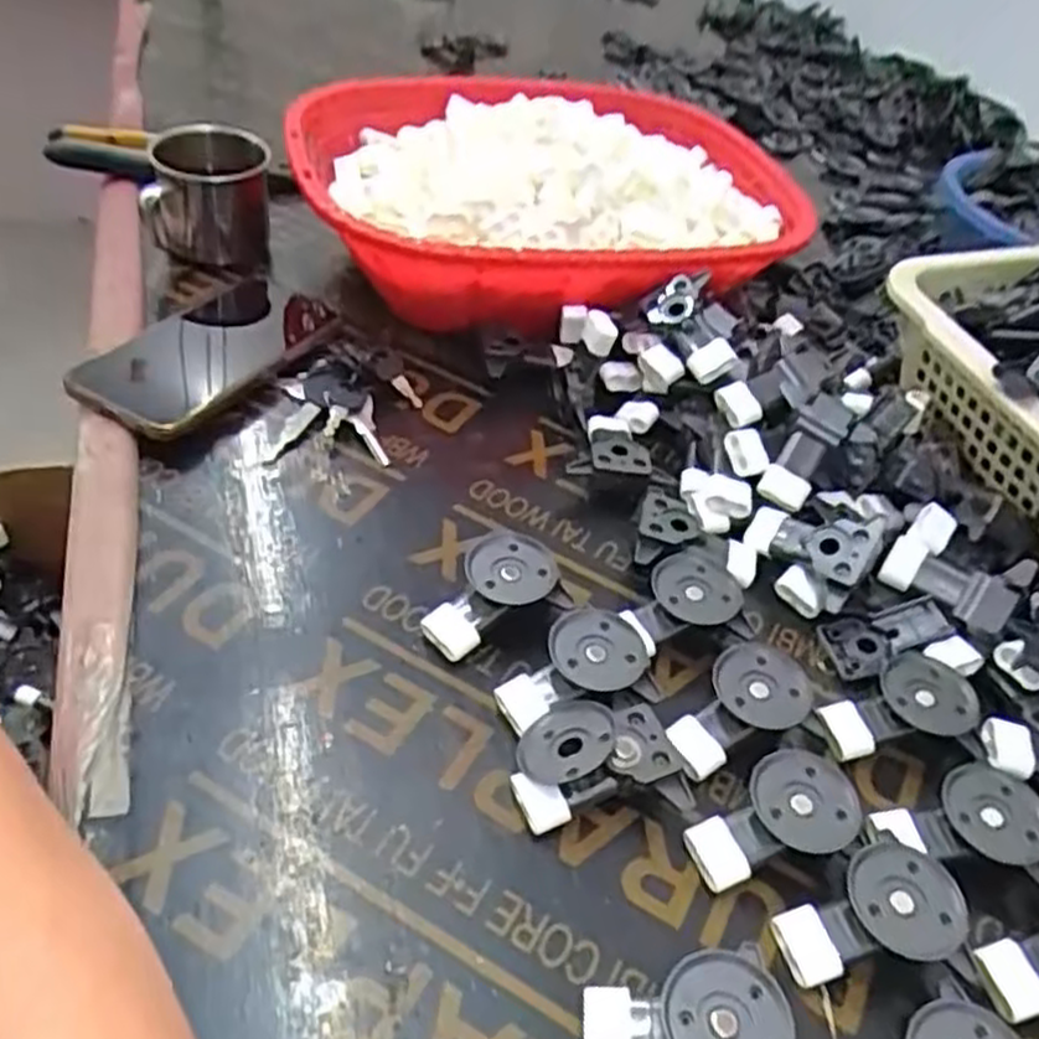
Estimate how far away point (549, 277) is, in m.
0.619
